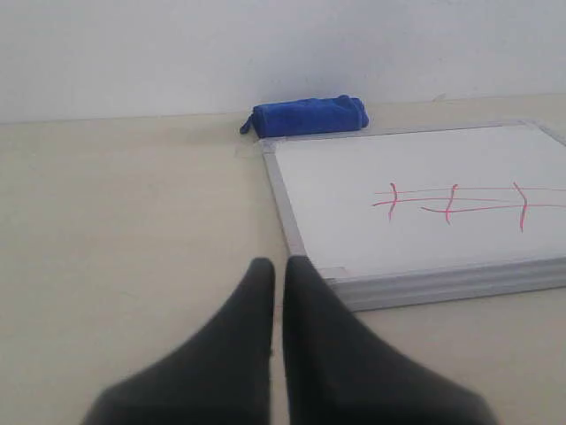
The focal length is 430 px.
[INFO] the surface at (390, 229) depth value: 43 cm
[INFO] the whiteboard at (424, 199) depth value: 47 cm
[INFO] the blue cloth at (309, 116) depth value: 59 cm
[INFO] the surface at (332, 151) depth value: 57 cm
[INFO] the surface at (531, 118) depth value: 65 cm
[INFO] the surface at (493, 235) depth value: 42 cm
